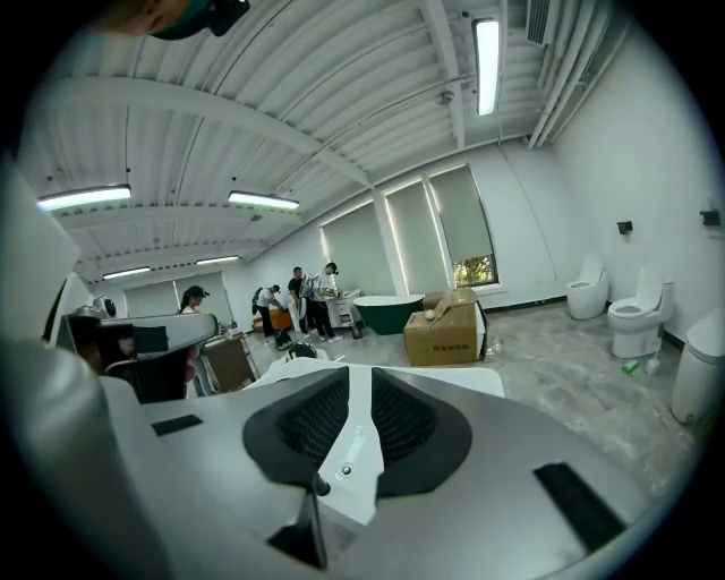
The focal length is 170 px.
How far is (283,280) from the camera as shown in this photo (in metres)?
5.017

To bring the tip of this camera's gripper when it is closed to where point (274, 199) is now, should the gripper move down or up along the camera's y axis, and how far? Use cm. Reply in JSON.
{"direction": "up", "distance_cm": 134.3}

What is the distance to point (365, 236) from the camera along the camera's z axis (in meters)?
3.417

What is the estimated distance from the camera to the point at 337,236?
12.461 ft

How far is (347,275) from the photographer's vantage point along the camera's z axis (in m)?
3.830

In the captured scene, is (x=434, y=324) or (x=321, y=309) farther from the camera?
(x=321, y=309)

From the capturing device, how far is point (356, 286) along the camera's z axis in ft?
12.277

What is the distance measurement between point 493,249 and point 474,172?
1299 mm

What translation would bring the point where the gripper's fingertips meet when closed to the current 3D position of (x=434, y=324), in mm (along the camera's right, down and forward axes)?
(707, 315, 1485)

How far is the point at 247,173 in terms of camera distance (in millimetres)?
1820

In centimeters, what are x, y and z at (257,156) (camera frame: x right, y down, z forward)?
(-129.6, -160.3, 160.3)

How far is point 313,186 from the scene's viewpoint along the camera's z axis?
2736mm

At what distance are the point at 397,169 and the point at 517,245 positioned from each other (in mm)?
2295

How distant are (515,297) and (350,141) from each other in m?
3.376

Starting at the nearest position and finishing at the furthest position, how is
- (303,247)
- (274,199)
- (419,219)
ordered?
(274,199) < (419,219) < (303,247)

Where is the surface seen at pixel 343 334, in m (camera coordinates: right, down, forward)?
(-0.393, 0.964, 3.381)

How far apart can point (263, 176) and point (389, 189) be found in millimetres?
2159

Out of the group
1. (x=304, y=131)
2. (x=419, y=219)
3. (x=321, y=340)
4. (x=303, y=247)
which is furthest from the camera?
(x=303, y=247)

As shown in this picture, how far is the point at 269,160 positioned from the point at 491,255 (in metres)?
3.551

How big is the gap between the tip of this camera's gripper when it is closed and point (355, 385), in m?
0.936

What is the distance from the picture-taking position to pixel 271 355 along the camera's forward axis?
297.0 centimetres

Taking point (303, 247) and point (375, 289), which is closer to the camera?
point (375, 289)

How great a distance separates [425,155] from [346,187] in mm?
1558

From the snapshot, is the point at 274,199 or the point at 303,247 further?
the point at 303,247

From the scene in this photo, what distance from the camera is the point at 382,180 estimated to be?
273.2cm

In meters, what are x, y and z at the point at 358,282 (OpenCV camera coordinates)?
(-0.102, -0.099, 3.696)

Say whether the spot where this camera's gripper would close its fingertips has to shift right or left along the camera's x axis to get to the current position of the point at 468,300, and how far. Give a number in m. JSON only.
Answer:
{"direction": "right", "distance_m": 1.008}
